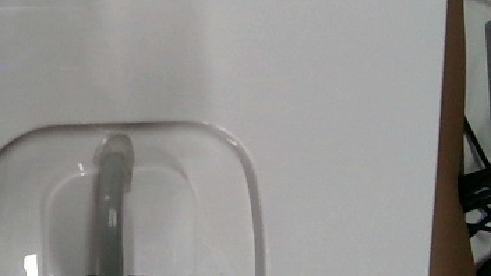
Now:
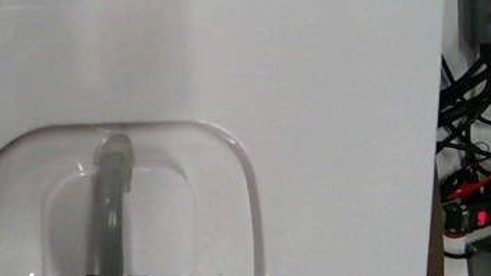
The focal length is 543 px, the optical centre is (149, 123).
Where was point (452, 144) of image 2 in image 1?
[488, 227]
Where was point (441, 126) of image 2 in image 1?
[475, 208]
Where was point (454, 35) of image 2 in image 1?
[485, 112]
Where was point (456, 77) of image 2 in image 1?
out of view
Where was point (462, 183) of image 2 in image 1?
out of view
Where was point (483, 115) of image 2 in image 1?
out of view
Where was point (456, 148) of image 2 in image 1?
out of view
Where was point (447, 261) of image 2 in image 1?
out of view
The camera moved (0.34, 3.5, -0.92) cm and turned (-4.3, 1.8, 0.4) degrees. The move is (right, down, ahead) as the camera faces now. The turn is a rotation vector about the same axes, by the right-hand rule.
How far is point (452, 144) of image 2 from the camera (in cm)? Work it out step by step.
Match in image 1: (488, 227)
Lens distortion: small
With the camera's turn undone = (488, 227) rotated by (4.3, -1.8, -0.4) degrees = (462, 182)
Shift in y = 182 − 144 = 38 px
Pixels from centre = 182 − 123 = 59 px
Depth = (focal length × move down − pixels from centre × move ahead) ÷ shift = (543 × 3.5 − 59 × (-0.92)) ÷ 38 = (1900.5 − (-54.28)) ÷ 38 = 1954.78 ÷ 38 = 51.4 cm
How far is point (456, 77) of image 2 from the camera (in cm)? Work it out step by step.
Match in image 1: out of view, so can't triangulate
Depth by eye ≈ 50.5 cm
